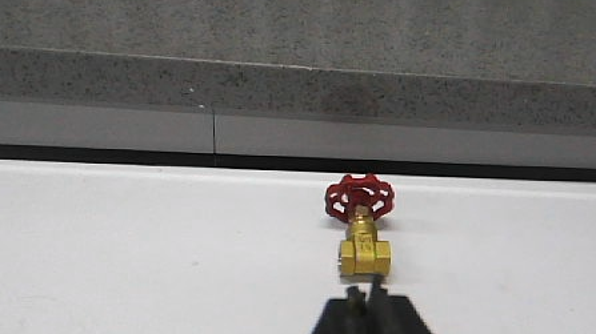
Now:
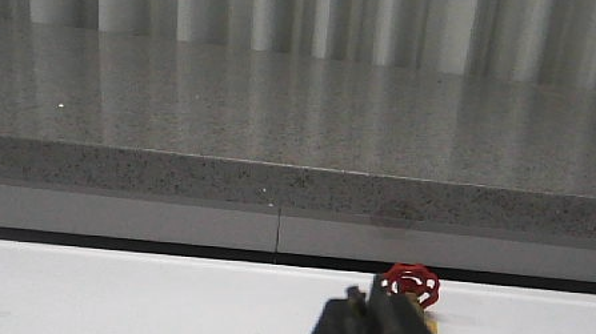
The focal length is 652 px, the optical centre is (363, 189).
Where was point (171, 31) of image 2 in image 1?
out of view
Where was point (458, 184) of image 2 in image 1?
[413, 75]
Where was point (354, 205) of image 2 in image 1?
[296, 103]
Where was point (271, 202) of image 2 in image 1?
[201, 104]
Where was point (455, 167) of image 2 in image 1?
[411, 48]
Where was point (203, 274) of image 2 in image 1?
[132, 187]
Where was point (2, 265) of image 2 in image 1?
out of view
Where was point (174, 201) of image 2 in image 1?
[87, 105]
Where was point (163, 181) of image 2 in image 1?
[70, 85]
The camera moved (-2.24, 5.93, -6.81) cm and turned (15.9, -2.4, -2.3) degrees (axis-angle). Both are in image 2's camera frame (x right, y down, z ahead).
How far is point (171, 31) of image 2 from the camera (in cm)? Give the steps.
Same point in image 1: out of view, so can't triangulate
Estimated depth ≈ 117.5 cm
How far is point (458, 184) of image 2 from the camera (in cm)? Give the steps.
Same point in image 1: (413, 75)
Lens distortion: small
Without the rotation = (413, 75) rotated by (-15.9, 2.4, 2.3) degrees = (441, 260)
Parallax in y = 260 - 184 = 76 px
Pixels from centre = 260 - 189 = 71 px
Depth = (focal length * move down - pixels from centre * move ahead) / parallax = (652 * 5.93 - 71 * (-6.81)) / 76 = (3866.36 - (-483.51)) / 76 = 4349.87 / 76 = 57.2 cm
